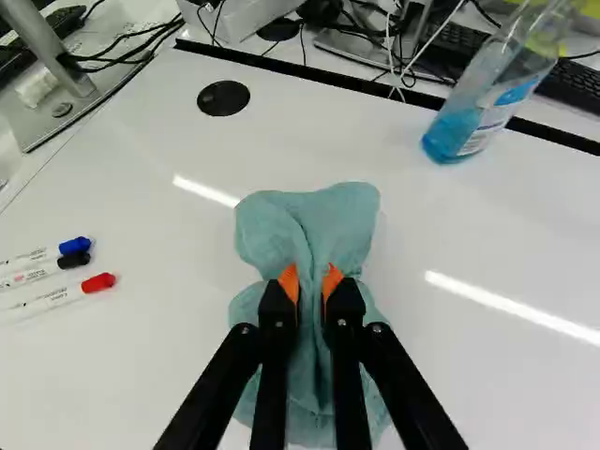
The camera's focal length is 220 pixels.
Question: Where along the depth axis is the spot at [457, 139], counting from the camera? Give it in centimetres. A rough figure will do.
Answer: 28 centimetres

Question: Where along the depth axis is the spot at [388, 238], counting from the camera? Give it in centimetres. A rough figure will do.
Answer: 28 centimetres

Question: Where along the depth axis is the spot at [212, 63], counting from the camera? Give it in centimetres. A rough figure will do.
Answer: 42 centimetres

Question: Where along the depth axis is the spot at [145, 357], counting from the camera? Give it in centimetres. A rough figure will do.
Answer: 23 centimetres

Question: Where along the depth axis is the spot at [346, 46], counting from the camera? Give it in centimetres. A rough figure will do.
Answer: 41 centimetres

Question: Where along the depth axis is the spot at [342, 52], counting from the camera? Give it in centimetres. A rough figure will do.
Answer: 40 centimetres

